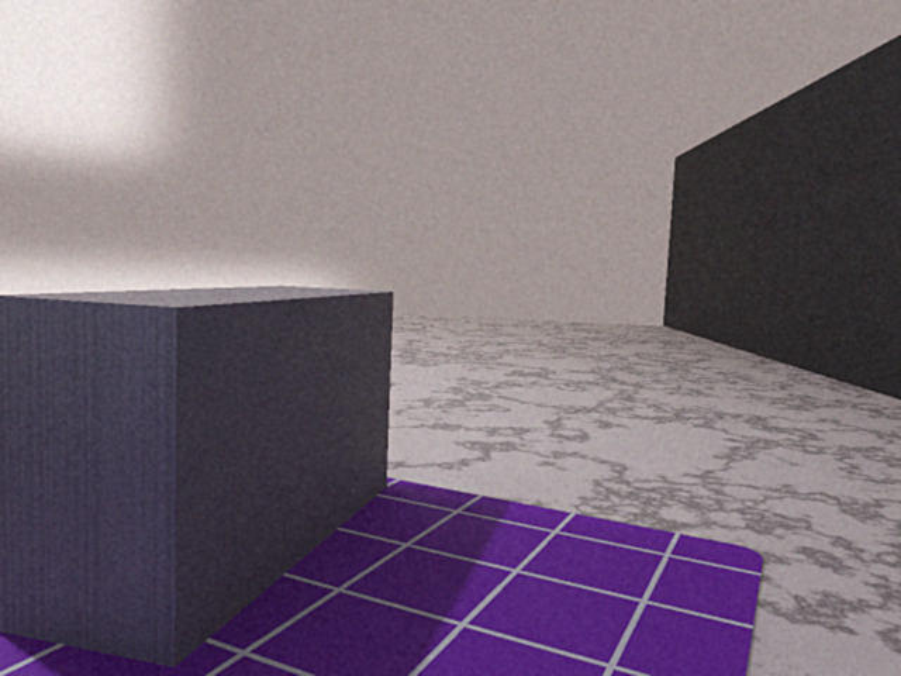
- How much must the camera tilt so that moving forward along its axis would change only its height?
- 84°
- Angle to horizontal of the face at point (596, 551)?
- 0°
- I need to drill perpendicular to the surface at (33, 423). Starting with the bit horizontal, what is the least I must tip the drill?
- 0°
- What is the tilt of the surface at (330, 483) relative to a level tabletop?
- 90°
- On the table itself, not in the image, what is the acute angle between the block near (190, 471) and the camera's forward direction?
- 14°
